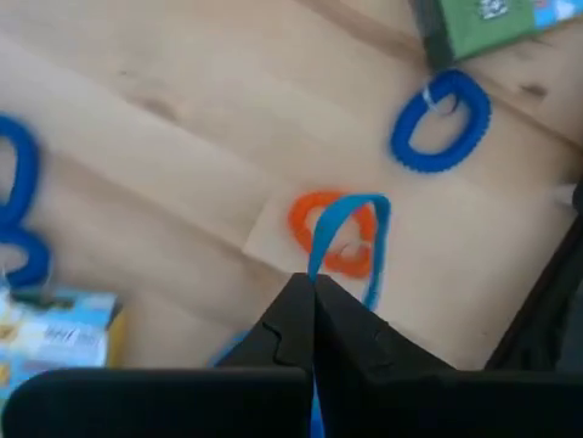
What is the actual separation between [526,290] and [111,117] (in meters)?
0.254

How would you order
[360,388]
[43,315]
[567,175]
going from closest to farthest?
[360,388] → [43,315] → [567,175]

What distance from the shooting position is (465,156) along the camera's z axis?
214 millimetres

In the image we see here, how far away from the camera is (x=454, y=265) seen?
0.751ft

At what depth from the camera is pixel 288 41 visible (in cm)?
20.5

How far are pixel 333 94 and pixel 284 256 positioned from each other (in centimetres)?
9.2

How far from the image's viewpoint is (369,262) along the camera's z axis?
226 mm

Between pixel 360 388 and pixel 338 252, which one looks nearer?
pixel 360 388

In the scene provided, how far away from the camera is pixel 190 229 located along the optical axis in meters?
0.220

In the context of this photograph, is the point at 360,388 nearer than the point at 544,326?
Yes

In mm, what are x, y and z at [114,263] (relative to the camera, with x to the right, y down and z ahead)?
(-101, 25, 222)

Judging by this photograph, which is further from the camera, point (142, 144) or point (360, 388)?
point (142, 144)

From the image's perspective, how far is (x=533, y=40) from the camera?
0.210m

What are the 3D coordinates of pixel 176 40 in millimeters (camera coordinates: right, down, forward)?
(-60, -93, 203)

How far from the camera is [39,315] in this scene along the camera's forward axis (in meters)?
0.199

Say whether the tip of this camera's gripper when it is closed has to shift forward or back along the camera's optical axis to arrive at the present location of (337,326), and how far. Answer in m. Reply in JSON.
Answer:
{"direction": "back", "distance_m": 0.036}

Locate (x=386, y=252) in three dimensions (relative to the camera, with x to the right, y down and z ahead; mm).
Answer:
(54, 19, 226)

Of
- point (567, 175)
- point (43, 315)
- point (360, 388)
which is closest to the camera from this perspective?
point (360, 388)

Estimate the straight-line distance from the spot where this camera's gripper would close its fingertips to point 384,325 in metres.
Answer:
0.036

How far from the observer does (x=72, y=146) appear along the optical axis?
0.210m

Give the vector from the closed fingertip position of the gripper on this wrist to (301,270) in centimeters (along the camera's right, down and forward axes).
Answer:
(-0.1, 1.1, 11.7)

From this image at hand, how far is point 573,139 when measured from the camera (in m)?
0.219

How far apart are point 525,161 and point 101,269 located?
24.6 cm

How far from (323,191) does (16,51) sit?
178 millimetres

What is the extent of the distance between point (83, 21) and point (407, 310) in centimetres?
23.7

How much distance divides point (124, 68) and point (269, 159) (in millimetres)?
90

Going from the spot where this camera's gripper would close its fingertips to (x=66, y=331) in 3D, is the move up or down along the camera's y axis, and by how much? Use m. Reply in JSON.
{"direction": "down", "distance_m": 0.040}
